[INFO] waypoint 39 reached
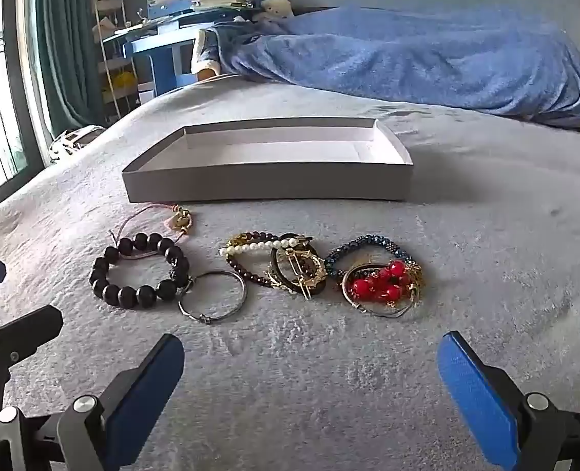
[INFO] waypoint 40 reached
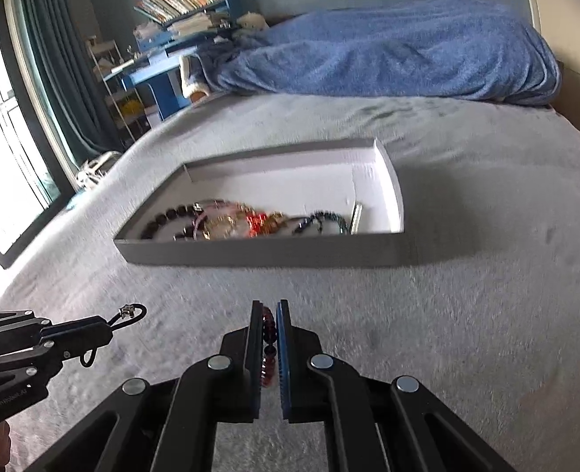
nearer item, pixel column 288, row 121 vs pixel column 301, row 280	pixel column 301, row 280
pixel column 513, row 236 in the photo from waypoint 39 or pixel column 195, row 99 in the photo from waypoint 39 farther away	pixel column 195, row 99 in the photo from waypoint 39
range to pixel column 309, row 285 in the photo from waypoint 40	8.3 inches
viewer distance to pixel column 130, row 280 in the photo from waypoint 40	10.0 inches
